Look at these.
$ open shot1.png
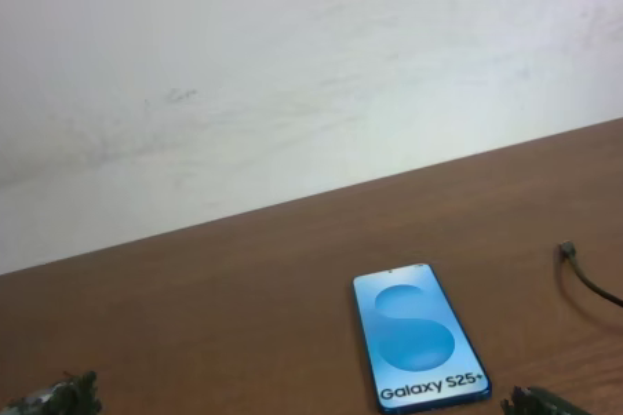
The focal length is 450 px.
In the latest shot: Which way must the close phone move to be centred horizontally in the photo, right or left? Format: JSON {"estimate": "left"}
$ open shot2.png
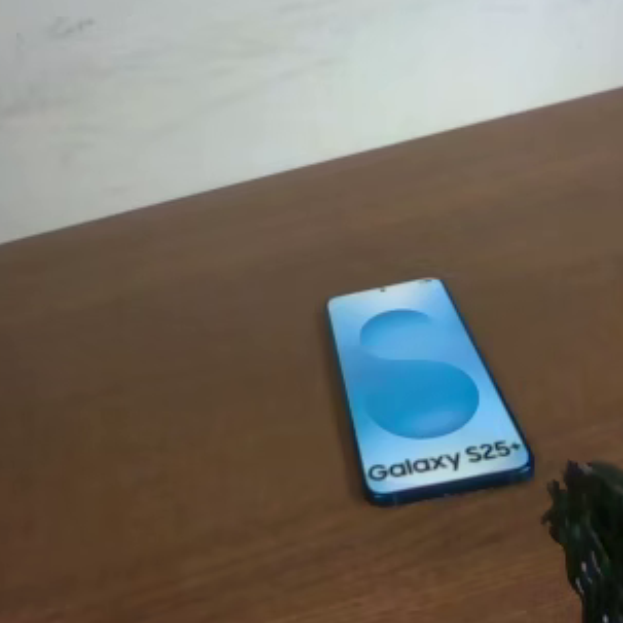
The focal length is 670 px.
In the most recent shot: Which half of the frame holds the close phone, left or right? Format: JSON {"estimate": "right"}
